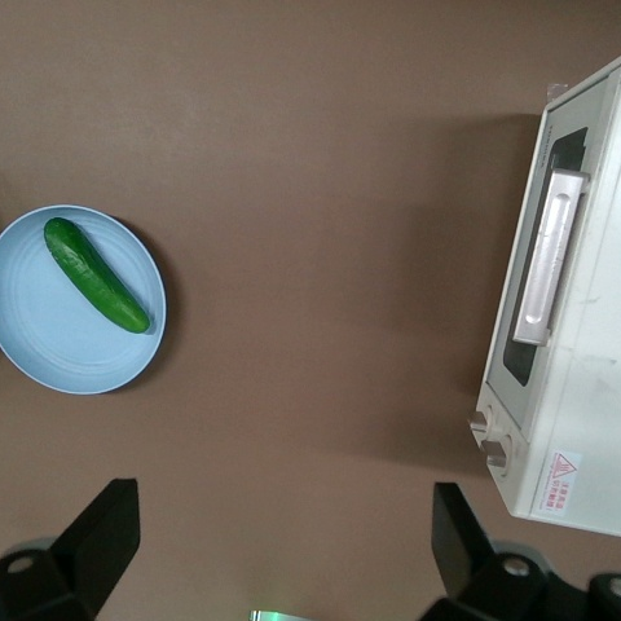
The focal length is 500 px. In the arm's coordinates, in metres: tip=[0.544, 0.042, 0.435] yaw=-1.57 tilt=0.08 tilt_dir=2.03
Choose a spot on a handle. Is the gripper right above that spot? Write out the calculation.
Handle: pixel (567, 184)
Going straight down, the gripper lands at: (347, 295)
Offset right in the picture: about 0.171 m
Offset up in the picture: about 0.106 m
Picture right, in the arm's axes = (cos(yaw), sin(yaw)) = (cos(-1.57), sin(-1.57)) = (0.001, -1.000)
Picture up, in the arm's axes = (-sin(yaw), cos(yaw)) = (1.000, 0.001)
Move = offset right * picture right + offset up * picture up = 0.171 * (0.001, -1.000) + 0.106 * (1.000, 0.001) = (0.106, -0.171) m
Target = tip + move = (0.544, 0.042) + (0.106, -0.171) = (0.650, -0.129) m
Length of the move = sqrt(0.106^2 + (-0.171)^2) = 0.201 m
Lined up (within 0.02 m)? 0.201 >= 0.02, so no
